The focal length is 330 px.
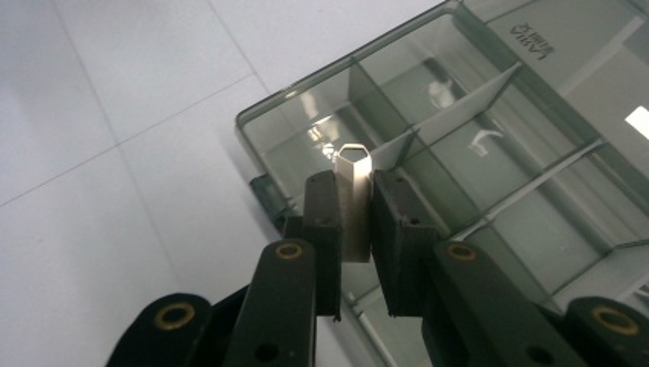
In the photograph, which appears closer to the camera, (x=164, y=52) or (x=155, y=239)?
(x=155, y=239)

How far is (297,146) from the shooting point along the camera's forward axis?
188mm

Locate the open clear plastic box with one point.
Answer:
(490,144)

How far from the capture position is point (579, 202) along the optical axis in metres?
0.17

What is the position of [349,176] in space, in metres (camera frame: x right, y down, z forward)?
(0.007, -0.002, 0.091)

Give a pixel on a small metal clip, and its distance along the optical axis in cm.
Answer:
(352, 201), 9.2 cm

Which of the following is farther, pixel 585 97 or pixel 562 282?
pixel 585 97

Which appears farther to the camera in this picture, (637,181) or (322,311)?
(637,181)

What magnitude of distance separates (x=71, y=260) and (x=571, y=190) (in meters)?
0.27

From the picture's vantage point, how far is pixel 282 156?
186 millimetres

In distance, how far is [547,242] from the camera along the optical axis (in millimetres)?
166

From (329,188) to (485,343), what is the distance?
0.167ft

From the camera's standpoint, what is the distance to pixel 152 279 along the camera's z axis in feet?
0.55

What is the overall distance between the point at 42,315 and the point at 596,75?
32.8 cm

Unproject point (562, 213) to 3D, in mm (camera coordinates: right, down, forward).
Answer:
(123, 16, 170)

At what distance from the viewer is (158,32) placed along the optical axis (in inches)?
8.64

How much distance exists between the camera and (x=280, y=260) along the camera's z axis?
0.217 ft

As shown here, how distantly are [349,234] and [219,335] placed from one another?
43mm

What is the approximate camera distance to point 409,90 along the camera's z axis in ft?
0.65
